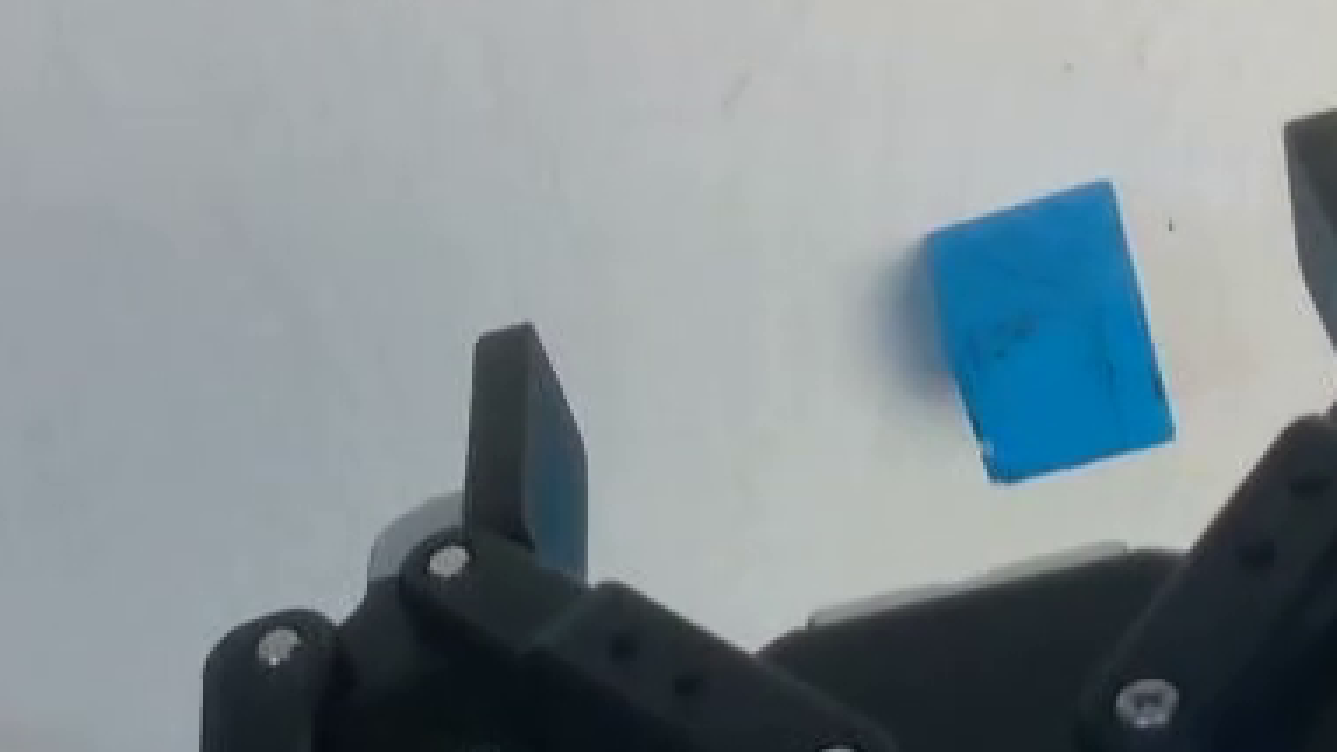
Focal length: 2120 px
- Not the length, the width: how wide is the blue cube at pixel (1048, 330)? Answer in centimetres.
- I'd estimate 4.9 cm.
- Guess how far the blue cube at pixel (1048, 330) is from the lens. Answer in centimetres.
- 52.6 cm from the camera.
